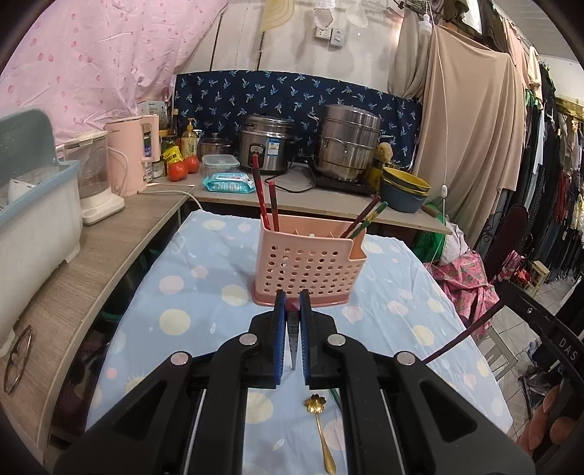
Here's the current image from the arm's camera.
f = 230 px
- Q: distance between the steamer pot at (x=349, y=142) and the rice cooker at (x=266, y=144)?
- 34.4 centimeters
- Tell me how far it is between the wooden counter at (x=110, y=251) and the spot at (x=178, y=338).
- 23.5 centimeters
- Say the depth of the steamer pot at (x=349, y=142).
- 81.5 centimeters
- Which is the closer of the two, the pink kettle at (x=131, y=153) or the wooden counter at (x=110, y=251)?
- The wooden counter
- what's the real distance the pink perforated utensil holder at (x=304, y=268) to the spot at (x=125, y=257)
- 33.5 centimeters
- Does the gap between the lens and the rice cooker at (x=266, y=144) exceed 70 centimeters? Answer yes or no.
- Yes
